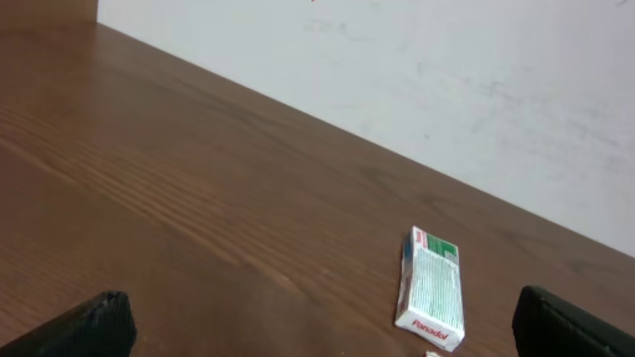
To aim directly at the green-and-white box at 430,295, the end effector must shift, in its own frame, down.
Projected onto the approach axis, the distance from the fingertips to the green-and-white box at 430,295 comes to 17.9 centimeters.
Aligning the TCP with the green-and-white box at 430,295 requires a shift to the right.
